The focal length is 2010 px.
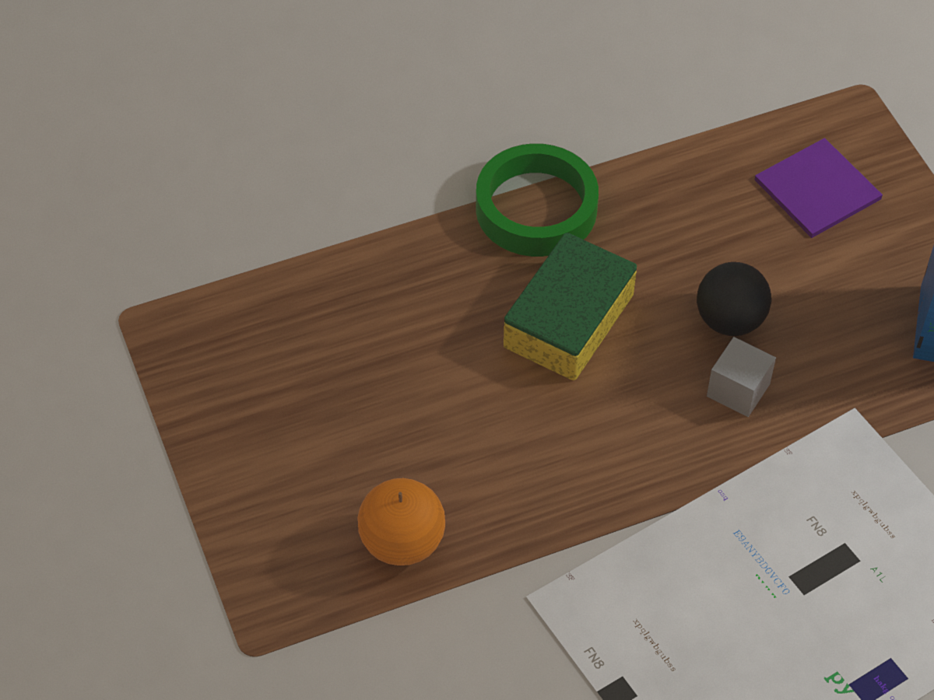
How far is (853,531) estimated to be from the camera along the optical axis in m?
1.45

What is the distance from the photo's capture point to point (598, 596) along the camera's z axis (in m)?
1.42

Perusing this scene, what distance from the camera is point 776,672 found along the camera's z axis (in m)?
1.39

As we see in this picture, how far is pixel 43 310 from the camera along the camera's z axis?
156.3cm

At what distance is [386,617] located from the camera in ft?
4.62

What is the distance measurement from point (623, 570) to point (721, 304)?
22.2 cm

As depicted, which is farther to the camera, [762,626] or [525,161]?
[525,161]

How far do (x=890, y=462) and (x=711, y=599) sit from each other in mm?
181

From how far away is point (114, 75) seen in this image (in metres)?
1.71

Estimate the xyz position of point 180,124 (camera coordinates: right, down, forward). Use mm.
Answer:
(-238, -188, 1675)

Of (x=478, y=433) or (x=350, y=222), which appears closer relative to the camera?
(x=478, y=433)

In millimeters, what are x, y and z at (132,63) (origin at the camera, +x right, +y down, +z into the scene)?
(-285, -244, 1714)

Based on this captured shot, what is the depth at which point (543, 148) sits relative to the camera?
1.63 m

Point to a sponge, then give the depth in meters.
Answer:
(569,306), 1.518 meters

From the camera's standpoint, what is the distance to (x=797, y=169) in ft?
5.38

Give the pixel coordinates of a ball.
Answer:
(734,299)

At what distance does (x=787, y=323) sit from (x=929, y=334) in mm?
110

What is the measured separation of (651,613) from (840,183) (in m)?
0.42

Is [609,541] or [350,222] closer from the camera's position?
[609,541]
